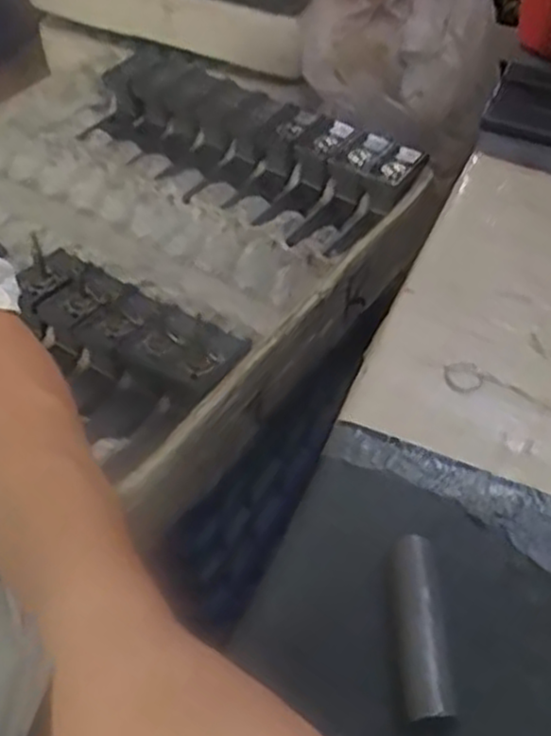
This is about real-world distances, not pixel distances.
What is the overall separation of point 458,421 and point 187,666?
0.914 feet

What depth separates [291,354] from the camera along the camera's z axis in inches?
28.76

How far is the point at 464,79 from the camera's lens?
1152 millimetres

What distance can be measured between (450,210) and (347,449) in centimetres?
26.4

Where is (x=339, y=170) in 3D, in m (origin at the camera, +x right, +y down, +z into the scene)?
(0.073, -0.215, 0.868)

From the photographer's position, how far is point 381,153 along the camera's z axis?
86.8 cm

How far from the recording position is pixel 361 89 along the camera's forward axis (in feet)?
3.730

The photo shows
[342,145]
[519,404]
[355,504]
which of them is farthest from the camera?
[342,145]

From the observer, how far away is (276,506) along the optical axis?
966 millimetres

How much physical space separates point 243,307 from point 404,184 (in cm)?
22.8

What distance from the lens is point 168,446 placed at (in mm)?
601

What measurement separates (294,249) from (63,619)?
0.611 m

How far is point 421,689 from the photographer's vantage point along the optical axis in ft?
1.085

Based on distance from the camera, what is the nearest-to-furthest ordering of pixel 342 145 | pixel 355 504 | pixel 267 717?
pixel 267 717
pixel 355 504
pixel 342 145

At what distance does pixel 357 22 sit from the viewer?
3.814ft

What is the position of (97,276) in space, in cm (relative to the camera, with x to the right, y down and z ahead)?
(-16.9, -8.4, 74.6)

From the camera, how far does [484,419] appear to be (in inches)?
18.25

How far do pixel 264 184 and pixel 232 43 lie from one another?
0.388 meters

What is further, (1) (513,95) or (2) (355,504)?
(1) (513,95)

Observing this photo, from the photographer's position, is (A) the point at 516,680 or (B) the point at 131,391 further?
(B) the point at 131,391

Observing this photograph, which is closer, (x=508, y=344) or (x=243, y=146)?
(x=508, y=344)

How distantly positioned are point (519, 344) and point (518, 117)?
0.896 ft

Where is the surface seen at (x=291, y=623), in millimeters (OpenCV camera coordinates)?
(8, 132, 374)
